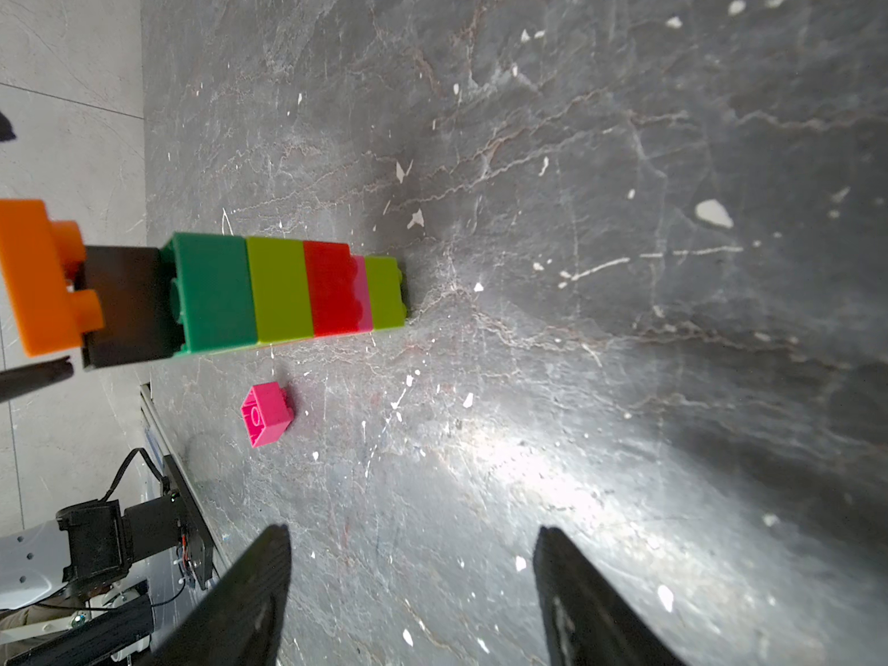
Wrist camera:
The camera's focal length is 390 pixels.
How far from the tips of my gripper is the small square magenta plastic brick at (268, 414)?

Something like 20.3 centimeters.

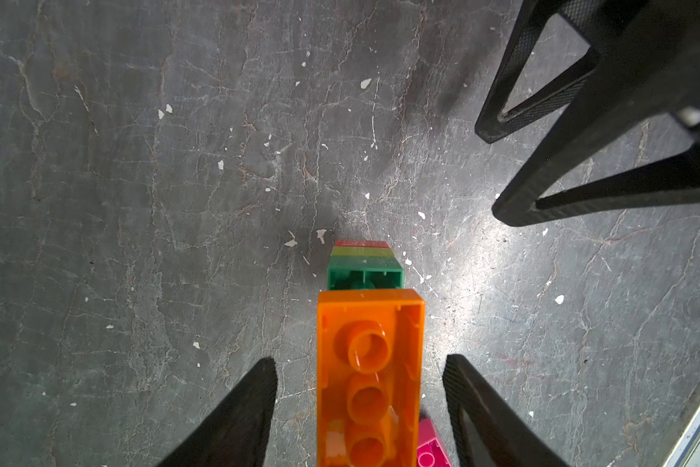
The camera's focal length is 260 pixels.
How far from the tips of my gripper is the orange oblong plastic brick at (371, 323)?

Something like 2.8 centimeters.

